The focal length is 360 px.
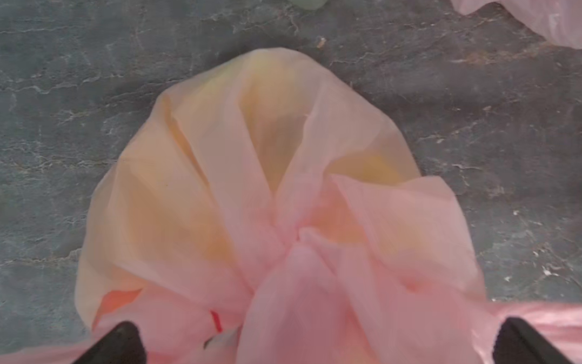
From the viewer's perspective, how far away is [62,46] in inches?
11.13

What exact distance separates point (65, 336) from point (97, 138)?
0.130 m

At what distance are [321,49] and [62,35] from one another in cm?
19.8

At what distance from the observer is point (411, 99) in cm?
28.2

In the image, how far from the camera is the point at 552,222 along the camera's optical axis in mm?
277

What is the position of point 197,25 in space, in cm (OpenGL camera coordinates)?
(-7.2, 11.6, -28.4)

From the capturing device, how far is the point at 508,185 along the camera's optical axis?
0.913ft

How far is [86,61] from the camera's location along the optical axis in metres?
0.282

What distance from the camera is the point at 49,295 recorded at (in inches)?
10.65

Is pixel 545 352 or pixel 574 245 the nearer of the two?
pixel 545 352

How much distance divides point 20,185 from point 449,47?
342 millimetres

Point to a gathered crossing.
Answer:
(293, 237)

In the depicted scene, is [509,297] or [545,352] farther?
[509,297]

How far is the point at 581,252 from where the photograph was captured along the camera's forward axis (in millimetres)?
275

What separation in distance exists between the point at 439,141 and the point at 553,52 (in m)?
0.125

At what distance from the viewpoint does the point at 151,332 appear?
0.463 ft

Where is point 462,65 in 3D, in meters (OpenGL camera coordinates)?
(0.141, 0.090, -0.284)

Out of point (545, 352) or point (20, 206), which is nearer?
point (545, 352)
